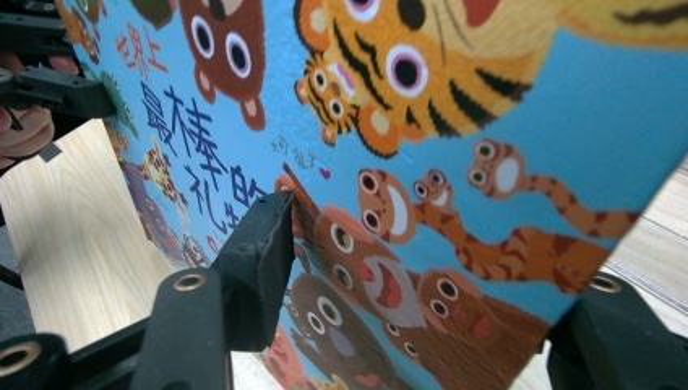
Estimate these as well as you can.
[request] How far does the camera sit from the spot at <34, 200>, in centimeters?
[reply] approximately 38.3 cm
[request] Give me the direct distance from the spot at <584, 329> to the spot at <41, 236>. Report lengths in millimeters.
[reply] approximately 444 mm
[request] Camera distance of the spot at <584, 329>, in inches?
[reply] approximately 2.2 in
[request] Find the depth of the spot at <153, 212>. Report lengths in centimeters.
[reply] approximately 23.5 cm
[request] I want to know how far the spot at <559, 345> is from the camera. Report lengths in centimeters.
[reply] approximately 6.5 cm
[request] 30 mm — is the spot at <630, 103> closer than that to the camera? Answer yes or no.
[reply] no
